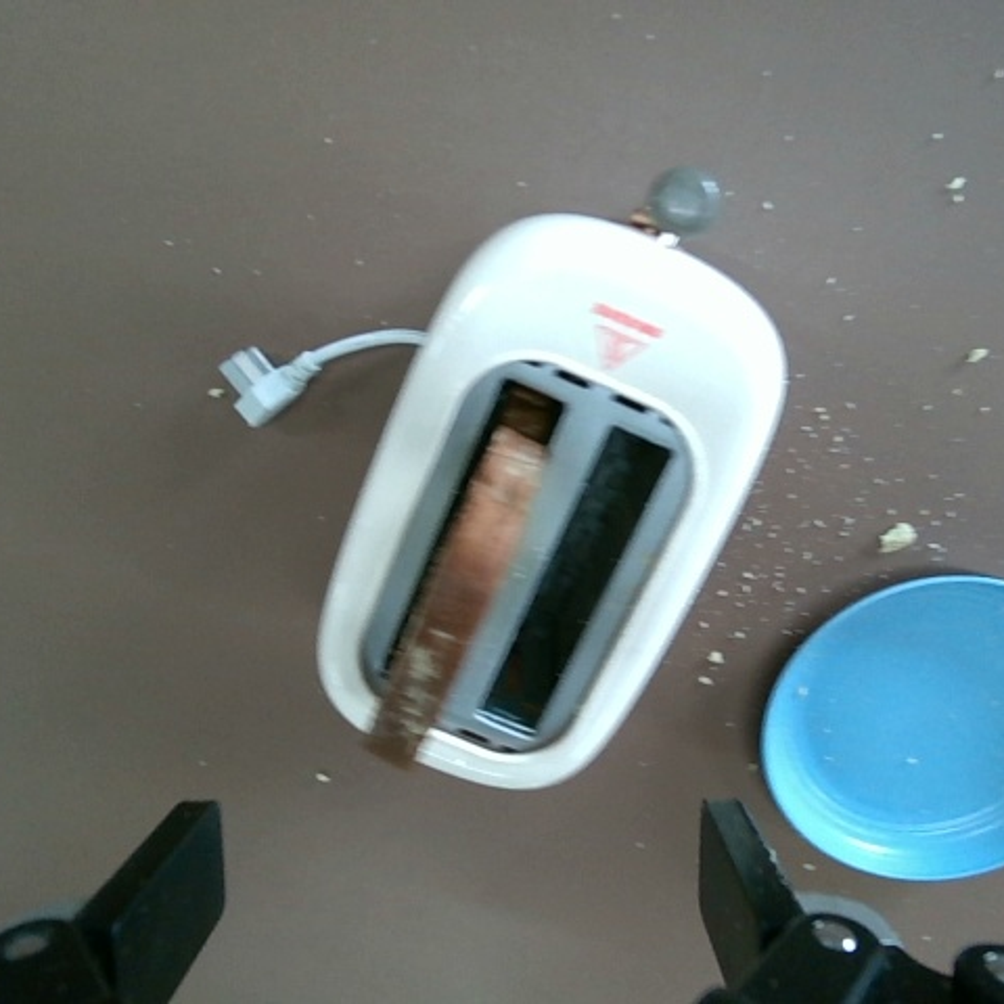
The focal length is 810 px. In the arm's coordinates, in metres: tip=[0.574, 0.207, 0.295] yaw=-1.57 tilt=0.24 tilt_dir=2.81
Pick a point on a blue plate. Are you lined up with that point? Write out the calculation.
Blue plate: pixel (948, 722)
Where the gripper would land: (518, 555)
Gap right in the image: about 0.241 m
Gap up in the image: about -0.162 m
Image right, in the arm's axes = (cos(yaw), sin(yaw)) = (cos(-1.57), sin(-1.57)) = (0.001, -1.000)
Image up, in the arm's axes = (-sin(yaw), cos(yaw)) = (1.000, 0.001)
Move = gap right * image right + gap up * image up = 0.241 * (0.001, -1.000) + (-0.162) * (1.000, 0.001) = (-0.162, -0.241) m
Goal = tip + move = (0.574, 0.207) + (-0.162, -0.241) = (0.412, -0.034) m
Length of the move = sqrt((-0.162)^2 + (-0.241)^2) = 0.290 m
Lined up (within 0.02 m)? 0.290 >= 0.02, so no
